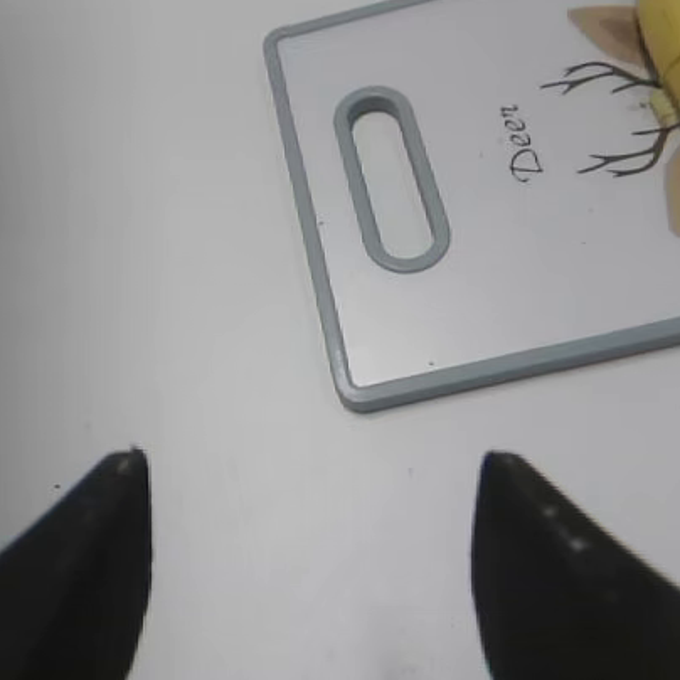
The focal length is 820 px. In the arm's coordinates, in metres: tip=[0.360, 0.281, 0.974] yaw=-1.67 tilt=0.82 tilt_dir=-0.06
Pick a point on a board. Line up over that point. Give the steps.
Board: at (475, 303)
Spot straight below the gripper: (328, 633)
Gap right in the picture ≈ 0.065 m
Gap up in the picture ≈ 0.131 m
Picture right, in the arm's axes = (cos(yaw), sin(yaw)) = (cos(-1.67), sin(-1.67)) = (-0.099, -0.995)
Picture up, in the arm's axes = (-sin(yaw), cos(yaw)) = (0.995, -0.099)
Move = gap right * picture right + gap up * picture up = 0.065 * (-0.099, -0.995) + 0.131 * (0.995, -0.099) = (0.124, -0.078) m
Target = tip + move = (0.360, 0.281) + (0.124, -0.078) = (0.484, 0.203) m
Length of the move = sqrt(0.124^2 + (-0.078)^2) = 0.146 m
Lined up before moving (within 0.02 m)? 0.146 >= 0.02, so no
